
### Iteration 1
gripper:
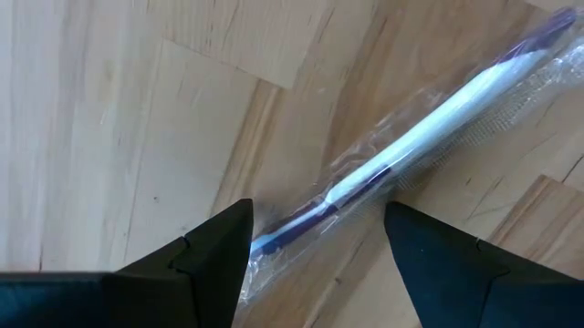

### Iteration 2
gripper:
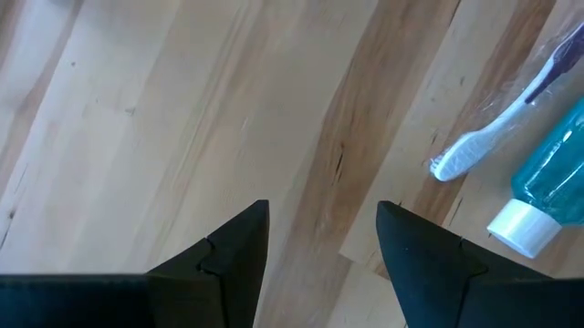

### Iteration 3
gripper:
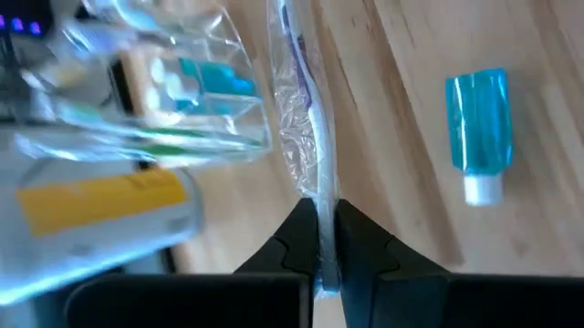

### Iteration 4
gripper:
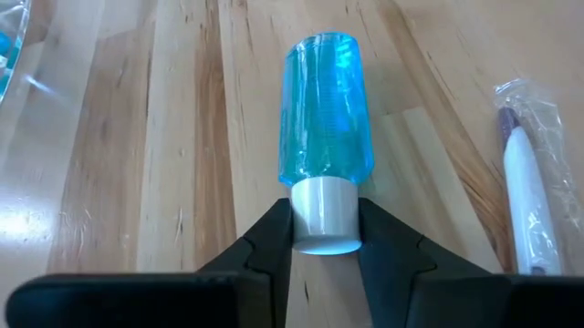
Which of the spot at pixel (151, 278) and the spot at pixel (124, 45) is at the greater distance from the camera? The spot at pixel (124, 45).
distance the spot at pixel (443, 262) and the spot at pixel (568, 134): ~3.4 inches.
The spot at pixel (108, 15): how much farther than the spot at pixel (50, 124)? ~1.5 inches.
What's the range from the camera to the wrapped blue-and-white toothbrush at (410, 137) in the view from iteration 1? ~3.3 inches.
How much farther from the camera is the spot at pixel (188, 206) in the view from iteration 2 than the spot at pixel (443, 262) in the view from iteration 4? 5.3 inches.
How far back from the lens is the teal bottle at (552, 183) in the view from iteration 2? ~5.4 inches.
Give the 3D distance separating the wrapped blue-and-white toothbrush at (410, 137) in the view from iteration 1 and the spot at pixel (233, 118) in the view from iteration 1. ~2.1 inches.
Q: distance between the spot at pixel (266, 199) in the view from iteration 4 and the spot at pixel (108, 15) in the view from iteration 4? ~7.6 inches.
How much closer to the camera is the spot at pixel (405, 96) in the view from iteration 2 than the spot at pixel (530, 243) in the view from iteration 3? 1.1 inches.
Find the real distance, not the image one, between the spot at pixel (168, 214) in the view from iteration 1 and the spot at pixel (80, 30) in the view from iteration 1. ~2.5 inches.
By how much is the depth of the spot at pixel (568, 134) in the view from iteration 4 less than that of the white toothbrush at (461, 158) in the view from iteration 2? 2.1 inches.
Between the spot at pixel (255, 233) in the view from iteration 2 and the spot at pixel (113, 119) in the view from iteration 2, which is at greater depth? The spot at pixel (113, 119) in the view from iteration 2.
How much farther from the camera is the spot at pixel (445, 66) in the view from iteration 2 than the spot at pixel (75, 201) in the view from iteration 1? 2.4 inches.
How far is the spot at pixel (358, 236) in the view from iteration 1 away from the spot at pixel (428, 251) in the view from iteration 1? ~1.0 inches.
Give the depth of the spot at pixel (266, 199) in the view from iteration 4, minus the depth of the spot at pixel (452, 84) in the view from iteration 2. -1.9 inches.
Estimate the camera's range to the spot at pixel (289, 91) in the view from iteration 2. ~7.4 inches.
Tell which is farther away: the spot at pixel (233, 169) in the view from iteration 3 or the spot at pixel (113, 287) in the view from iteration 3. The spot at pixel (233, 169) in the view from iteration 3.
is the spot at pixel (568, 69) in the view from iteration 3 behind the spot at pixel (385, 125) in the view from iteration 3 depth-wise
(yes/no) No.
